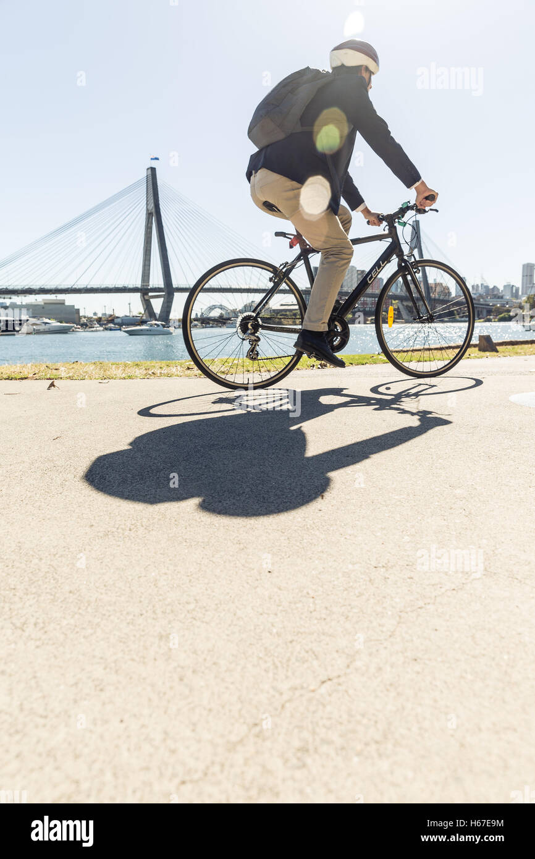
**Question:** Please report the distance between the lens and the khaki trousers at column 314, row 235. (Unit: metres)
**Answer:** approximately 3.21 metres

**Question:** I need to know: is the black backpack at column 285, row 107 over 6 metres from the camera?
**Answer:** no

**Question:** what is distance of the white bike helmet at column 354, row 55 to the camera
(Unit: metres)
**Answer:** approximately 3.10 metres

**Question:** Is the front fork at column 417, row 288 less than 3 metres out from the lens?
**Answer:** no

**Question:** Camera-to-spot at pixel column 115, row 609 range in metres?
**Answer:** approximately 1.39 metres

